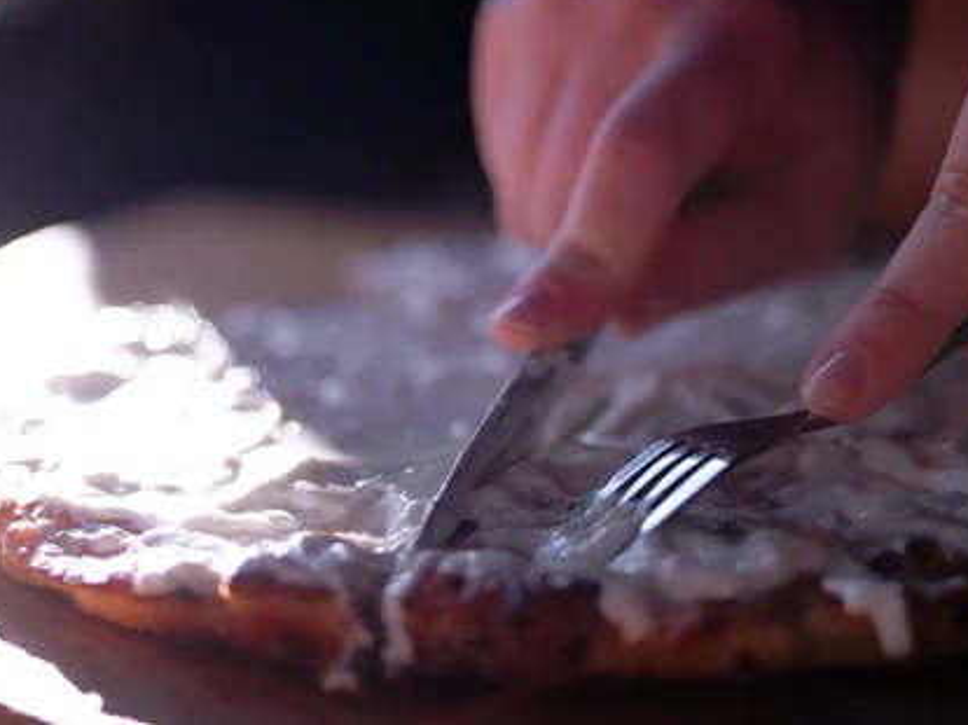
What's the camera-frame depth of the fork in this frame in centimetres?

42.2cm

